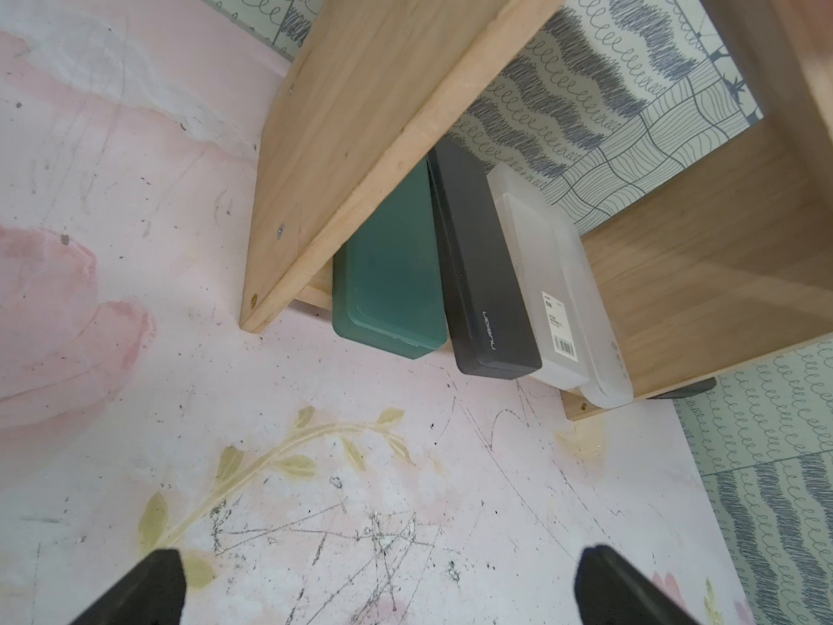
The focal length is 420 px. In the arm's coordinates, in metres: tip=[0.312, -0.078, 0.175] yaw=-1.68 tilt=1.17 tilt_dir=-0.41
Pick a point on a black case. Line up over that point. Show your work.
Black case: pixel (494, 345)
Going straight down, the gripper lands at: (191, 612)
Error right in the image ≈ 0.138 m
Error up in the image ≈ 0.144 m
Image right, in the arm's axes = (cos(yaw), sin(yaw)) = (cos(-1.68), sin(-1.68)) = (-0.109, -0.994)
Image up, in the arm's axes = (-sin(yaw), cos(yaw)) = (0.994, -0.109)
Move = error right * image right + error up * image up = 0.138 * (-0.109, -0.994) + 0.144 * (0.994, -0.109) = (0.128, -0.153) m
New position = tip + move = (0.312, -0.078) + (0.128, -0.153) = (0.440, -0.231) m
Distance to move = sqrt(0.128^2 + (-0.153)^2) = 0.199 m
Lined up already (within 0.02 m)? 0.199 >= 0.02, so no
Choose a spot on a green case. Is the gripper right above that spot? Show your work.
Green case: pixel (390, 316)
Going straight down, the gripper lands at: (191, 612)
Error right in the image ≈ 0.051 m
Error up in the image ≈ 0.129 m
Image right, in the arm's axes = (cos(yaw), sin(yaw)) = (cos(-1.68), sin(-1.68)) = (-0.109, -0.994)
Image up, in the arm's axes = (-sin(yaw), cos(yaw)) = (0.994, -0.109)
Move = error right * image right + error up * image up = 0.051 * (-0.109, -0.994) + 0.129 * (0.994, -0.109) = (0.123, -0.065) m
New position = tip + move = (0.312, -0.078) + (0.123, -0.065) = (0.435, -0.143) m
Distance to move = sqrt(0.123^2 + (-0.065)^2) = 0.139 m
Lined up (within 0.02 m)? 0.139 >= 0.02, so no
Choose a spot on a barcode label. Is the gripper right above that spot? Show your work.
Barcode label: pixel (557, 310)
Going straight down, the gripper lands at: (191, 612)
Error right in the image ≈ 0.230 m
Error up in the image ≈ 0.211 m
Image right, in the arm's axes = (cos(yaw), sin(yaw)) = (cos(-1.68), sin(-1.68)) = (-0.109, -0.994)
Image up, in the arm's axes = (-sin(yaw), cos(yaw)) = (0.994, -0.109)
Move = error right * image right + error up * image up = 0.230 * (-0.109, -0.994) + 0.211 * (0.994, -0.109) = (0.185, -0.252) m
New position = tip + move = (0.312, -0.078) + (0.185, -0.252) = (0.497, -0.330) m
Distance to move = sqrt(0.185^2 + (-0.252)^2) = 0.313 m
Lined up (within 0.02 m)? 0.313 >= 0.02, so no
